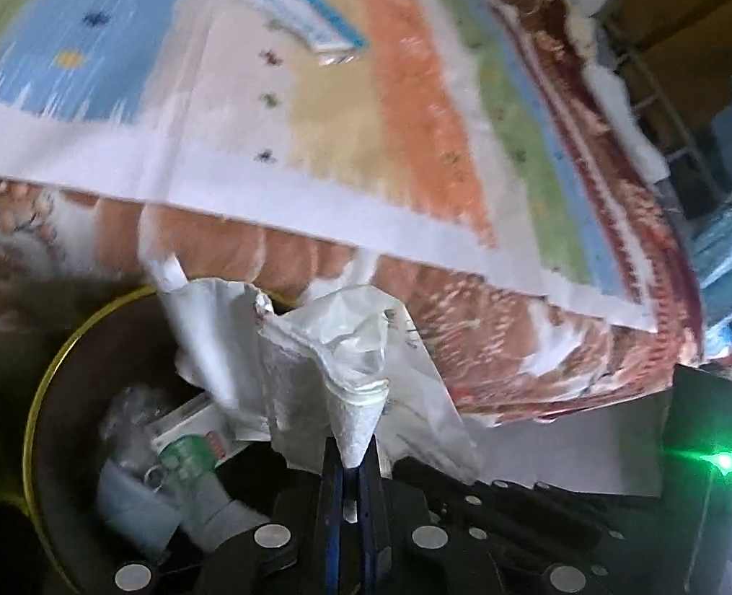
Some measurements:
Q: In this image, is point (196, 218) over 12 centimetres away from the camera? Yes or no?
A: yes
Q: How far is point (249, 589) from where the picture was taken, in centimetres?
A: 5.8 centimetres
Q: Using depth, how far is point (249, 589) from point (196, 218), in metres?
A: 0.219 metres
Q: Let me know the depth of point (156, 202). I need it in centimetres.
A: 22.4 centimetres
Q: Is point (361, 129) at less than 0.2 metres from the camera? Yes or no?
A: no
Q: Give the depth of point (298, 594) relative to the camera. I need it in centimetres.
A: 6.2 centimetres
